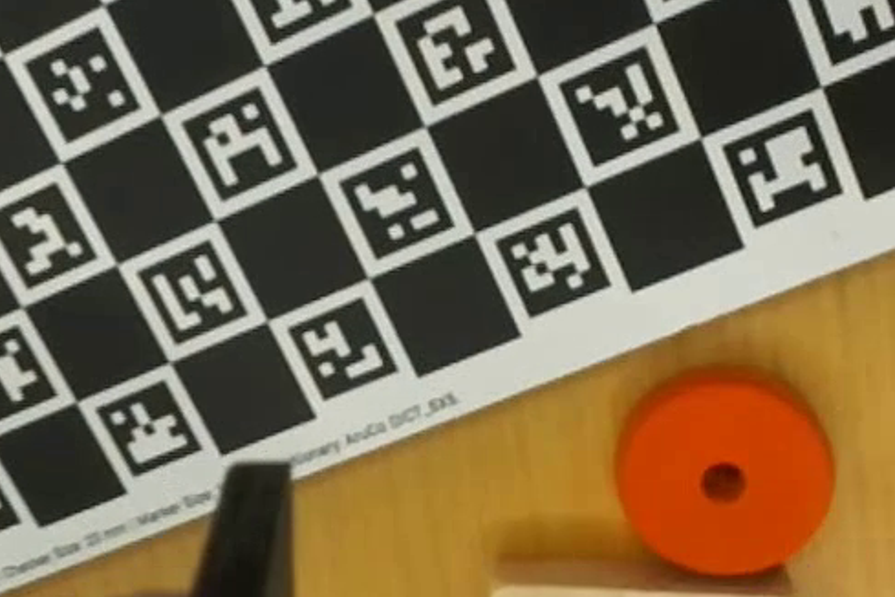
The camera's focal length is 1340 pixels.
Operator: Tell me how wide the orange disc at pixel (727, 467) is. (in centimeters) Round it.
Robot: 4 cm or so.
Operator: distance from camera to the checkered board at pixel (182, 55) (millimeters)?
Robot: Maybe 221 mm.
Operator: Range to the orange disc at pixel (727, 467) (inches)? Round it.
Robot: I'd estimate 9 in.
